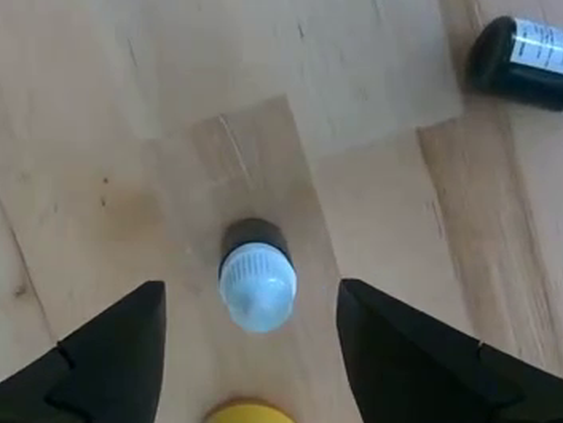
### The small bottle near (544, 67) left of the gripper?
no

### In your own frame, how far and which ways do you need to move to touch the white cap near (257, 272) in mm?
left 1 millimeter; up 5 millimeters; forward 8 millimeters

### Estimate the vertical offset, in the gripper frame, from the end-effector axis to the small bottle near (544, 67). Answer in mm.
up 47 millimeters

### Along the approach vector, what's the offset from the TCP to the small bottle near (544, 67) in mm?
27 millimeters

